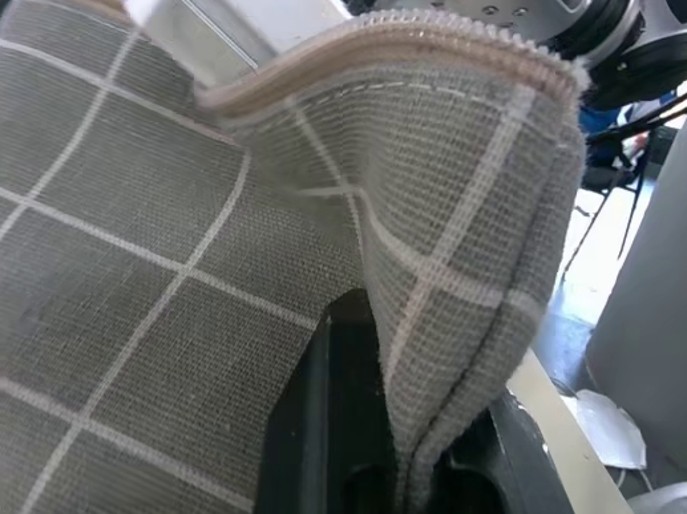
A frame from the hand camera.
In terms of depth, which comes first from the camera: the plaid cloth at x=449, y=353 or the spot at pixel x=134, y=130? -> the plaid cloth at x=449, y=353
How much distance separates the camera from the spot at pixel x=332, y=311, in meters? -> 0.071 meters
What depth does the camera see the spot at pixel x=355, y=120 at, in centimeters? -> 6.8 centimeters
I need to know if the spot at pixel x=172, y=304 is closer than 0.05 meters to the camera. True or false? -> false
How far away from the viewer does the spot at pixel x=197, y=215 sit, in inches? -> 4.0 inches
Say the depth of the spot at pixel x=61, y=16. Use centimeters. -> 11.5 centimeters
